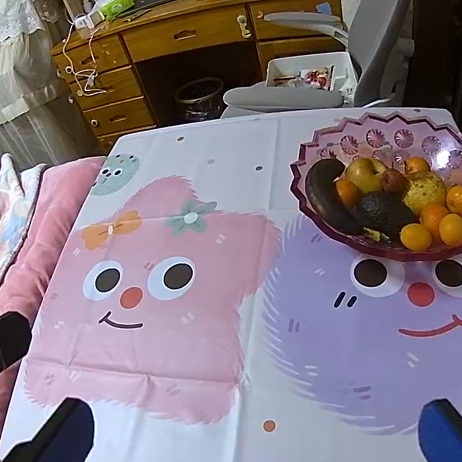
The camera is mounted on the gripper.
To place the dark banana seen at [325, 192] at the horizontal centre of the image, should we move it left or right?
left
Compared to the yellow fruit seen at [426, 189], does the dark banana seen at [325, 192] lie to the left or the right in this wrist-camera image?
left
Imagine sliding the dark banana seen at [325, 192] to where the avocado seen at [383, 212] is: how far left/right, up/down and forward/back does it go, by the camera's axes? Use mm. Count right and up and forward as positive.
[67, -22, -5]
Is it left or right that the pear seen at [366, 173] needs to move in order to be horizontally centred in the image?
left
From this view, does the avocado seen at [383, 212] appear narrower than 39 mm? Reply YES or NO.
NO
